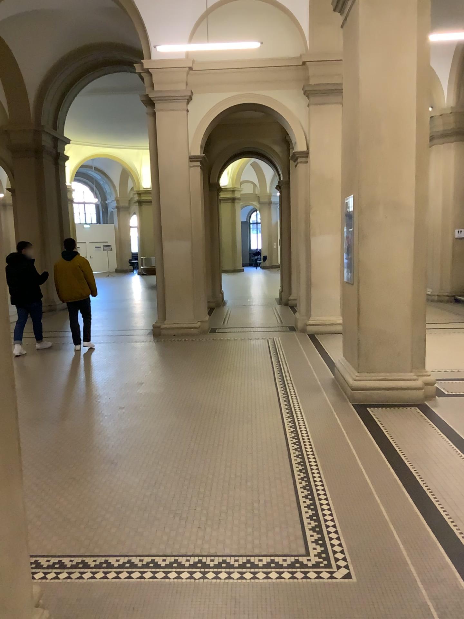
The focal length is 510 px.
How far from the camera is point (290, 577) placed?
2.49 metres

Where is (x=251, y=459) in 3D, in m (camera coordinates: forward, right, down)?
(3.83, 0.15, 1.17)

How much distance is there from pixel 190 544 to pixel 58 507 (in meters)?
0.95

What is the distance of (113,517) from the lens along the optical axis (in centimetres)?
307

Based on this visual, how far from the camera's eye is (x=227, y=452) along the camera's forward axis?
398 cm

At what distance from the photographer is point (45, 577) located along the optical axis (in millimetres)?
2549

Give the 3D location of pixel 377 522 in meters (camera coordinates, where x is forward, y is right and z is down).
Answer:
(2.94, 0.83, 1.26)

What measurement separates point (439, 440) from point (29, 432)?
343 cm

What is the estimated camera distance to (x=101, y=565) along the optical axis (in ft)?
8.59

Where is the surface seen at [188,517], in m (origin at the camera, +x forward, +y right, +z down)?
(3.05, -0.25, 1.28)

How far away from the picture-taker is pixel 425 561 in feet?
8.46

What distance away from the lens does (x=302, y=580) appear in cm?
247

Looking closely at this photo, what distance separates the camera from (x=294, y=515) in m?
3.05

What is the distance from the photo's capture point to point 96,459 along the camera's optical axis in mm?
3883
